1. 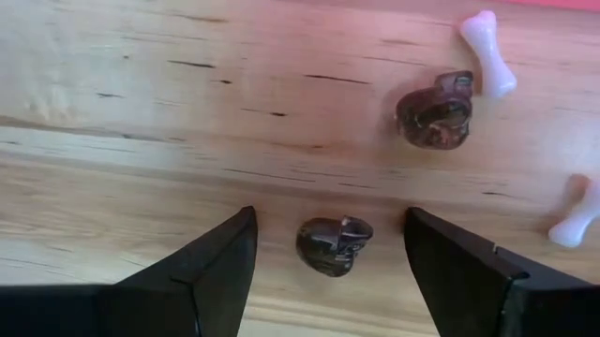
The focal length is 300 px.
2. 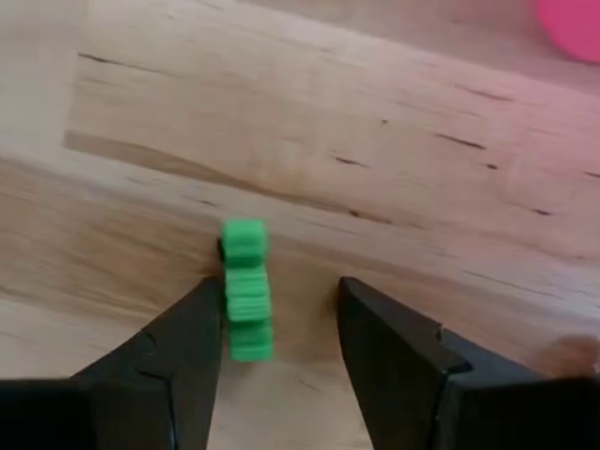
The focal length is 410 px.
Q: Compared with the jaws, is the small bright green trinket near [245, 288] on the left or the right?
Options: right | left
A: left
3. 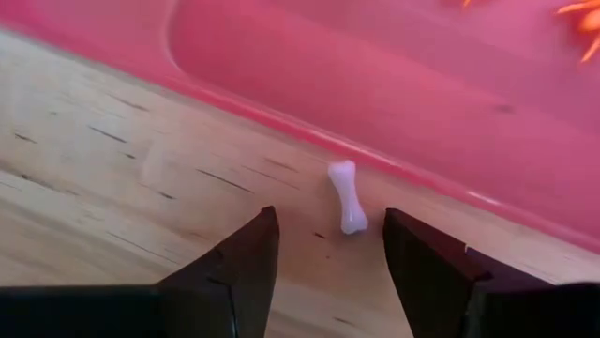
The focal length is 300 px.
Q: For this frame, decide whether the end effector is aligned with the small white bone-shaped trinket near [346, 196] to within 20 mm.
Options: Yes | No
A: Yes
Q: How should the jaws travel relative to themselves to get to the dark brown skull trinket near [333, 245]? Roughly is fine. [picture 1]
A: 1 mm left / 4 mm down / 10 mm back
